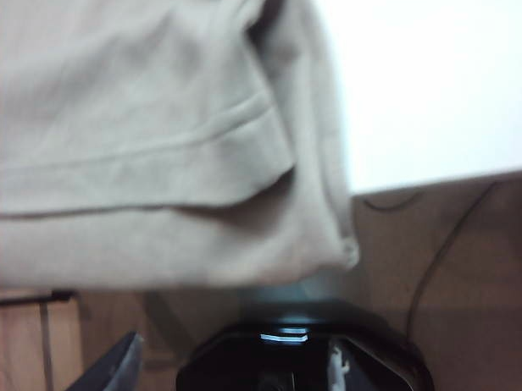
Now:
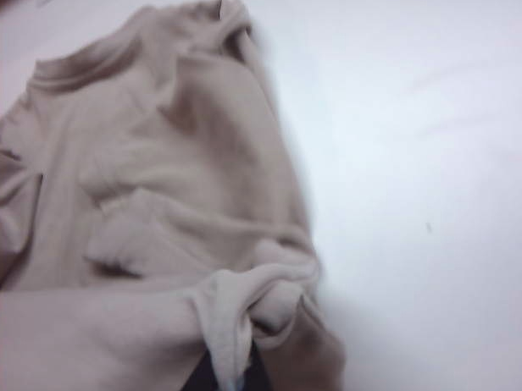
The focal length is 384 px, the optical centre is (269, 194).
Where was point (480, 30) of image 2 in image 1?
out of view
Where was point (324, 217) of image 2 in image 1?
out of view
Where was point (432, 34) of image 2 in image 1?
out of view
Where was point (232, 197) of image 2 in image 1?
out of view
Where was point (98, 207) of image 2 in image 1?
out of view
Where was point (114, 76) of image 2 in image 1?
out of view
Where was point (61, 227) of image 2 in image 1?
out of view
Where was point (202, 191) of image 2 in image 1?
out of view
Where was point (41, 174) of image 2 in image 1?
out of view
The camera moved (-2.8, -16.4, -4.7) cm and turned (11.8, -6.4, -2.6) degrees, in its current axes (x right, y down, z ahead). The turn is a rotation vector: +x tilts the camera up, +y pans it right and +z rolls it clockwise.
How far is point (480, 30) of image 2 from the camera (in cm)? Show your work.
Same point in image 1: out of view, so can't triangulate
Estimated depth: about 22.3 cm
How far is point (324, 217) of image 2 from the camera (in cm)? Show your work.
Same point in image 1: out of view, so can't triangulate
Estimated depth: about 24.2 cm
